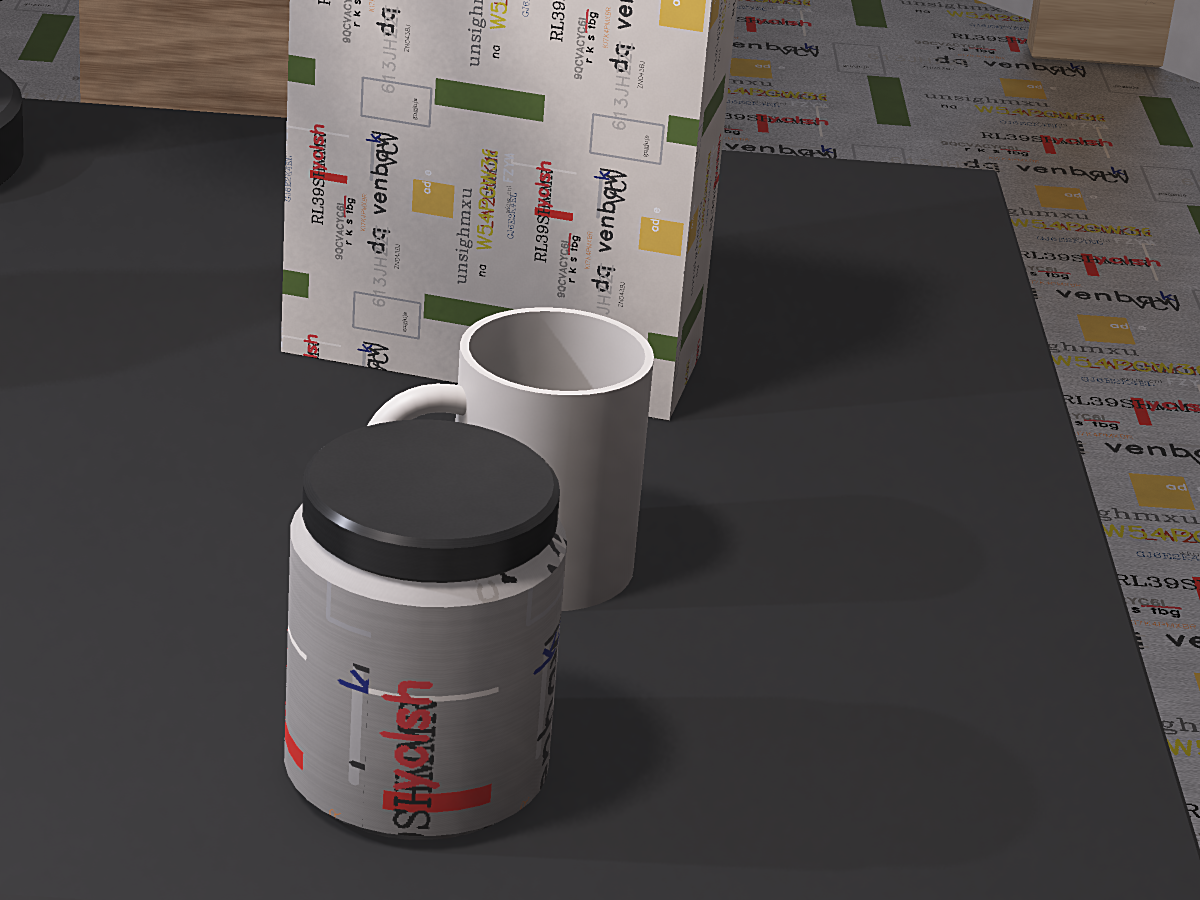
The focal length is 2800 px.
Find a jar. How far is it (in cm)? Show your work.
Location: (423, 628)
Edges: (420, 839), (431, 420)
Span in pixels = sqrt((431 - 420)^2 + (839 - 420)^2) = 419 px
Actual span: about 13.0 cm
Distance = focal length * actual span / span in pixels = 2800 * 13.0 / 419 = 86.9 cm
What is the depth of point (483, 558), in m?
0.822
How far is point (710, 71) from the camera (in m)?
1.070
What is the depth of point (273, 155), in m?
1.333
